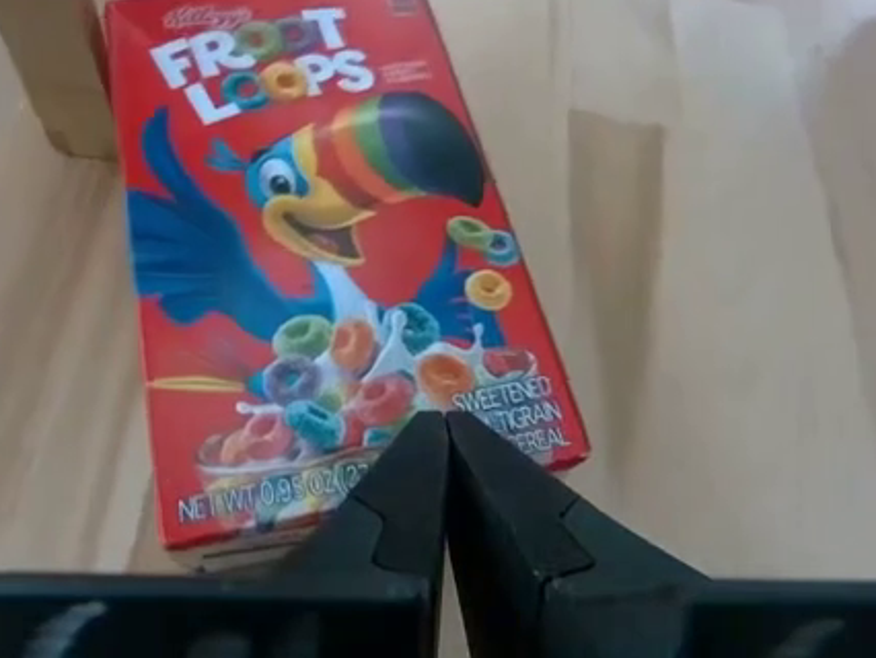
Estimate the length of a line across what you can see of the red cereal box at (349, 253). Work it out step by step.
Actual span ≈ 7.4 cm
Edges: (134, 277), (512, 235)
Span in pixels = √((512 − 134)² + (277 − 235)²) = 380 px
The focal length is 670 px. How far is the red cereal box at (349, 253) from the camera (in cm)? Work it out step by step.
Depth = focal length × actual span ÷ span in pixels = 670 × 7.4 ÷ 380 = 13.0 cm
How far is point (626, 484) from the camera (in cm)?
15.7
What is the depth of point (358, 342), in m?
0.122
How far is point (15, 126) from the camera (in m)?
0.180
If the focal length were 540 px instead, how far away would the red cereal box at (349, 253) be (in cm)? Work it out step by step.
Depth = focal length × actual span ÷ span in pixels = 540 × 7.4 ÷ 380 = 10.5 cm
